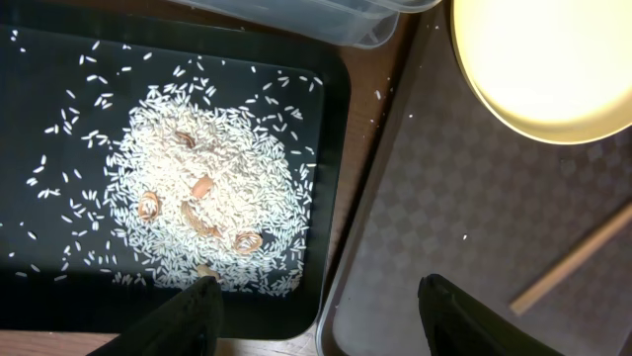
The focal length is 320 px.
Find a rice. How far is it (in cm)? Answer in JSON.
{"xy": [223, 178], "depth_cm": 21.9}
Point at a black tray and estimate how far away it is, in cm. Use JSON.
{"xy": [334, 169], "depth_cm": 21.5}
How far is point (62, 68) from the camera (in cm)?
19.9
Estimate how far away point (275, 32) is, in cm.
20.6
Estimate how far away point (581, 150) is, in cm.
25.1
